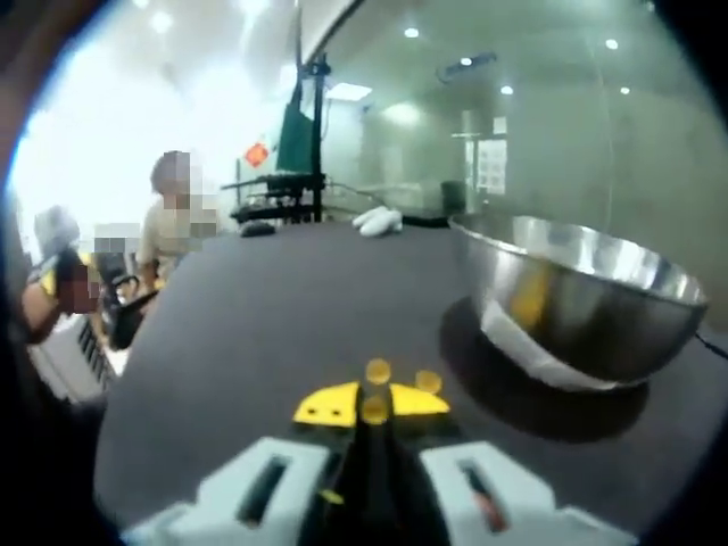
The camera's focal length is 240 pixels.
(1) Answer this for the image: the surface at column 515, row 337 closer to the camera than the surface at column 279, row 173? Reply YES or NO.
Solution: YES
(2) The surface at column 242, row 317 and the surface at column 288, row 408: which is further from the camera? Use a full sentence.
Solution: Looking at the surface at column 242, row 317 and the surface at column 288, row 408, the one further back is the surface at column 242, row 317.
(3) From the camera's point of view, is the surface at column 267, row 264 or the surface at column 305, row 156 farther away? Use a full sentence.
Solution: From the camera's viewpoint, the farther of the surface at column 305, row 156 and the surface at column 267, row 264 is the surface at column 305, row 156.
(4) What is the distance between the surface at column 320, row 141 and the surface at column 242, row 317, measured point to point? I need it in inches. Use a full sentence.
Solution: The direct distance between the surface at column 320, row 141 and the surface at column 242, row 317 works out to 32.3 inches.
